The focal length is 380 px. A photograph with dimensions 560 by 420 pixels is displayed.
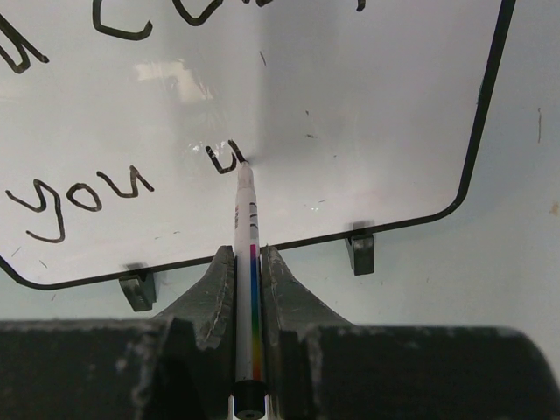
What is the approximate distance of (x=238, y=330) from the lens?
0.325ft

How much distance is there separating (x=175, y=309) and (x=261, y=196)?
13.2 cm

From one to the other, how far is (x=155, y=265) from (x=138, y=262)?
11mm

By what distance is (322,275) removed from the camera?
0.26 meters

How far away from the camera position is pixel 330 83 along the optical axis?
0.561 feet

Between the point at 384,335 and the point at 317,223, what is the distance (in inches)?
7.72

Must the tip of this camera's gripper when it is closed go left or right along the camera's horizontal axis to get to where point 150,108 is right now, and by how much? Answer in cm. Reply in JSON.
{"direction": "left", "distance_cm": 4.9}

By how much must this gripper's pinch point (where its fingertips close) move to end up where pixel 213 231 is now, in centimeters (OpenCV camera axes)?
(-2.9, -0.5, 7.8)

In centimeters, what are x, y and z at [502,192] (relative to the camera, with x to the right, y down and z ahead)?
(14.8, -1.1, 26.1)

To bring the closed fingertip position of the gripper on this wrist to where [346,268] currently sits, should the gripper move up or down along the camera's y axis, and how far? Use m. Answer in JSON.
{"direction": "down", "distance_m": 0.022}

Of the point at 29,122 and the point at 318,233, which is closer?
the point at 29,122

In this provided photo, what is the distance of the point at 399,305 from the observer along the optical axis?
256 millimetres

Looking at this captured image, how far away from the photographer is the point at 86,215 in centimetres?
21.0

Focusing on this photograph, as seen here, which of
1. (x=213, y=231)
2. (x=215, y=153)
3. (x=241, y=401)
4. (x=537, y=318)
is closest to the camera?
(x=241, y=401)

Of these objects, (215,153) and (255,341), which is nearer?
(255,341)

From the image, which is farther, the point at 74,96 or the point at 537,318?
the point at 537,318

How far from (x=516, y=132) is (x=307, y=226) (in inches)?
6.27

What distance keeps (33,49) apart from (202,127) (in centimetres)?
7.7

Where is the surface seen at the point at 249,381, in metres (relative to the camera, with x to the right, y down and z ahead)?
(-0.007, 0.040, 0.087)

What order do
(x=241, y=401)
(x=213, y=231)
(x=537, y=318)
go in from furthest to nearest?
1. (x=537, y=318)
2. (x=213, y=231)
3. (x=241, y=401)

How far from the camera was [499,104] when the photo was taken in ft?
0.88

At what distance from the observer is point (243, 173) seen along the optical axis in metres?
0.19

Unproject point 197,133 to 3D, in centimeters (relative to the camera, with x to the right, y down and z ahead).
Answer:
(-4.1, -3.7, 18.1)

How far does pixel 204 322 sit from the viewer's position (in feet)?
0.25

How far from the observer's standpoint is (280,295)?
0.309 ft

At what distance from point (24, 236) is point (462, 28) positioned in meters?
0.25

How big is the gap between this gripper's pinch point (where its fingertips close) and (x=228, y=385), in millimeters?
65
